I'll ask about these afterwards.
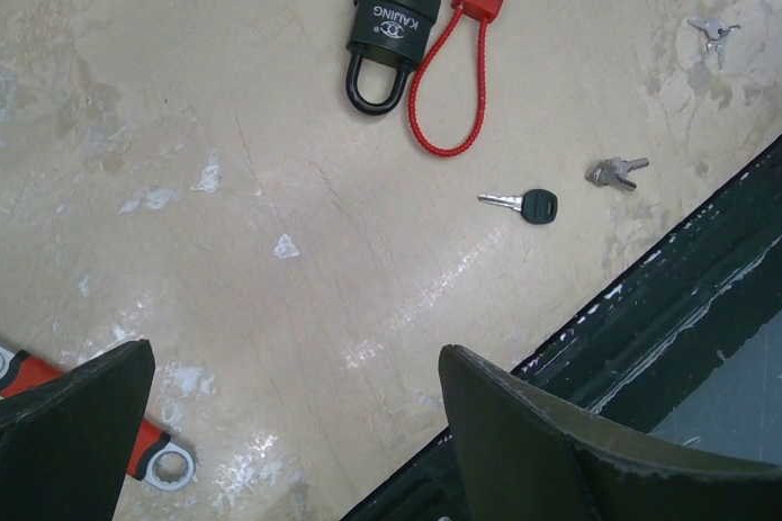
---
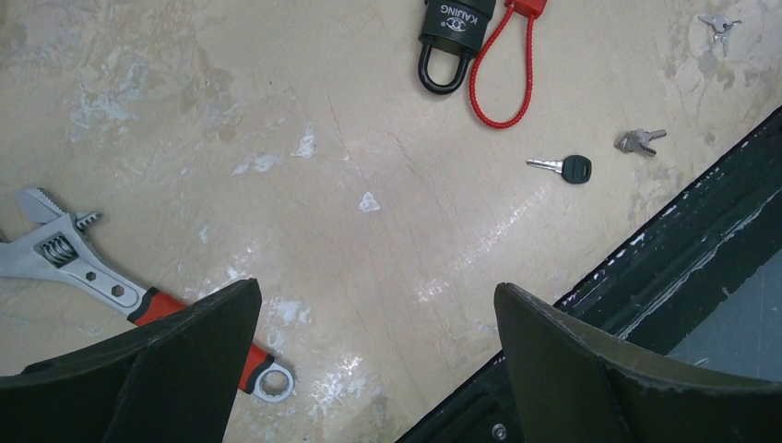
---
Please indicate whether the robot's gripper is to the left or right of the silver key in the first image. left
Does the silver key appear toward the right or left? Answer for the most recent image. right
